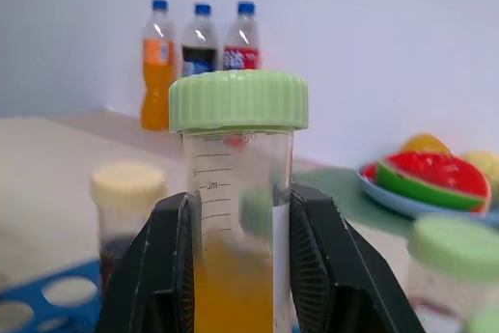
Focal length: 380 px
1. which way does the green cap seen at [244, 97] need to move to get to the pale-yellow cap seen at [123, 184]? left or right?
left
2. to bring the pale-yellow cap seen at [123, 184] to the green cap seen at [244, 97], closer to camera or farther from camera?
closer
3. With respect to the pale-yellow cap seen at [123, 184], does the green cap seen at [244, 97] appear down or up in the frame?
up
